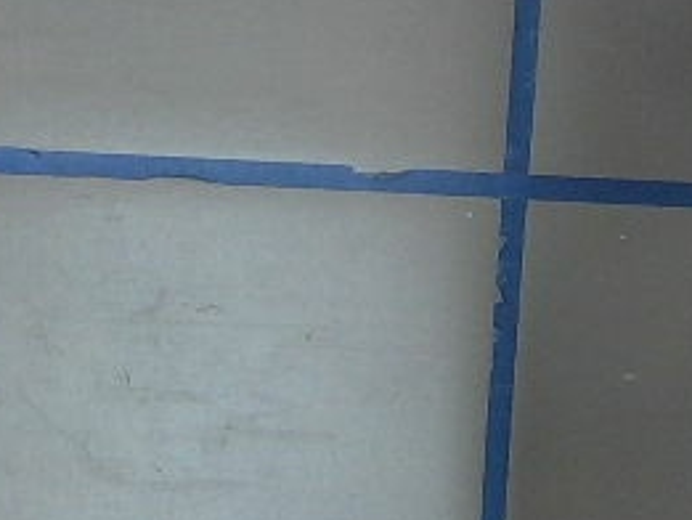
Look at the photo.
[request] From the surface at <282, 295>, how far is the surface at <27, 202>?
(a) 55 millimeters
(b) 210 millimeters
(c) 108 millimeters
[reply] c
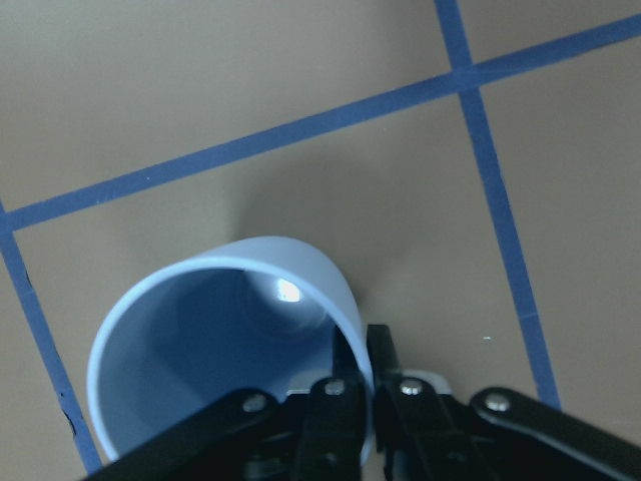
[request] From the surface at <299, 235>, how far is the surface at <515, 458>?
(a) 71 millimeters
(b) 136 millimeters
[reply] b
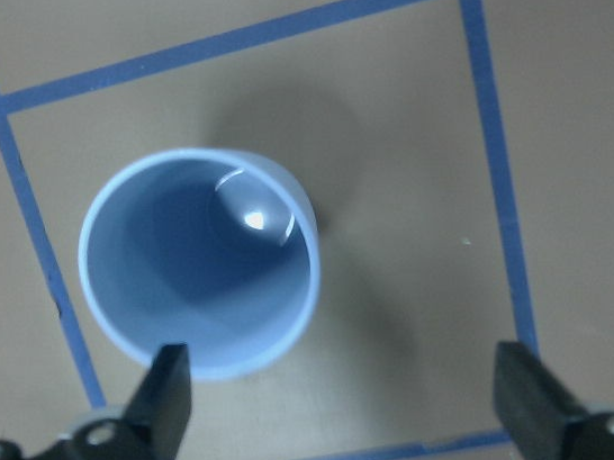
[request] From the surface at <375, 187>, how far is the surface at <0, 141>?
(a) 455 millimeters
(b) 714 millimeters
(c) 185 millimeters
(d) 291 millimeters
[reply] c
